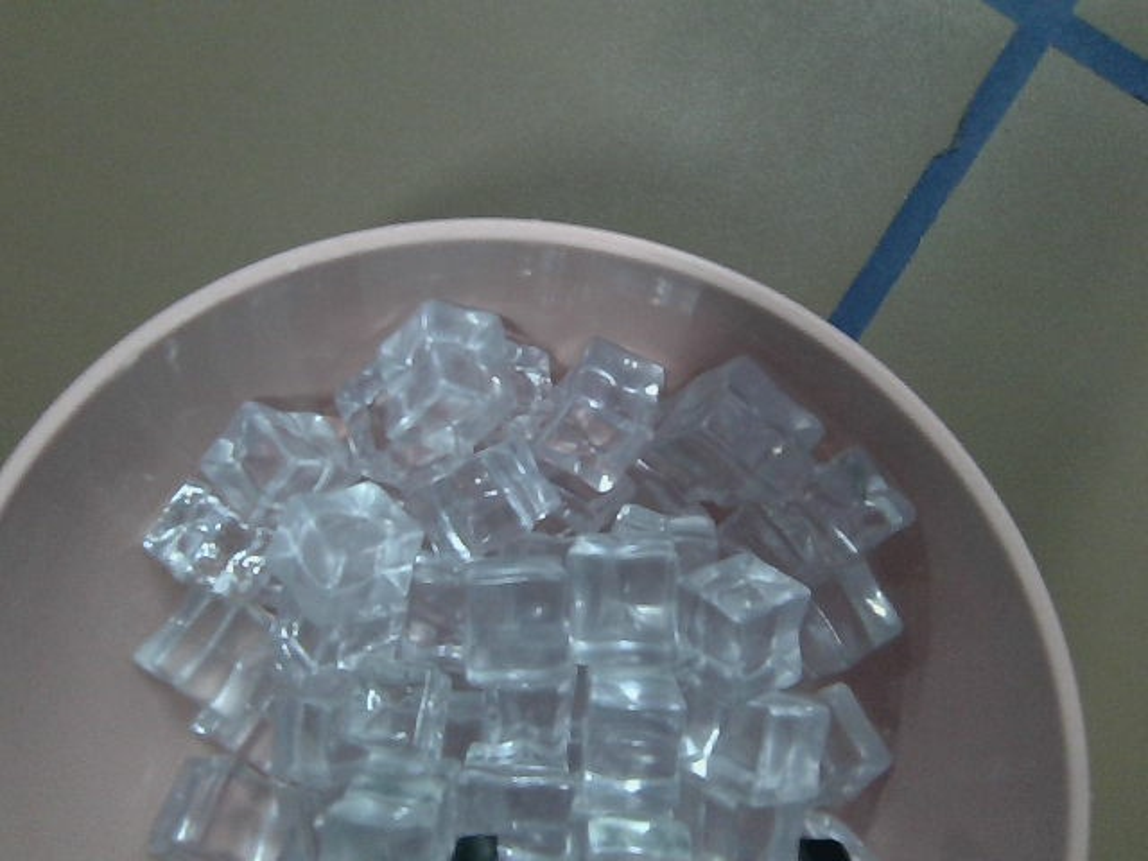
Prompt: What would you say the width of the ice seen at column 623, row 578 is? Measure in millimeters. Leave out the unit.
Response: 21

